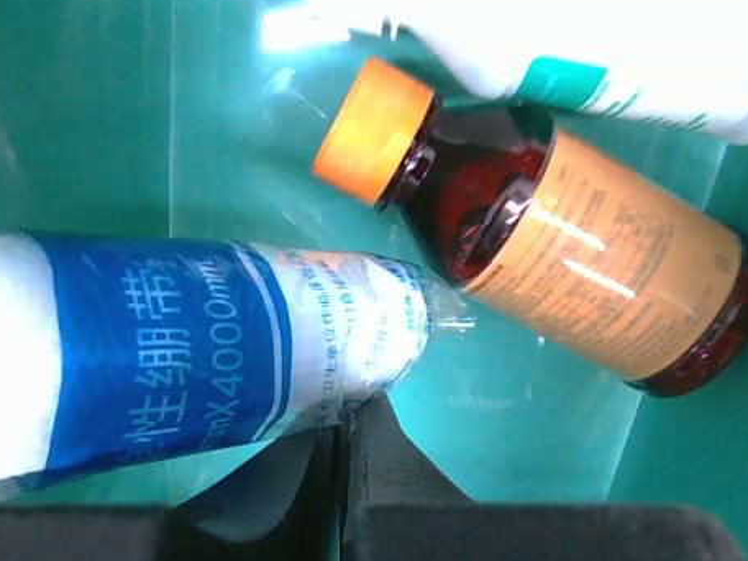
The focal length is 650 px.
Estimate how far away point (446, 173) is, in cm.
13.1
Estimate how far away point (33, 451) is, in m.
0.074
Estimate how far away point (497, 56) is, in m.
0.121
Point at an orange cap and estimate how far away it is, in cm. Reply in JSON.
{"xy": [376, 127], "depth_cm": 12.9}
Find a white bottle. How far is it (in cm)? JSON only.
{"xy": [707, 20], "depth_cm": 11.3}
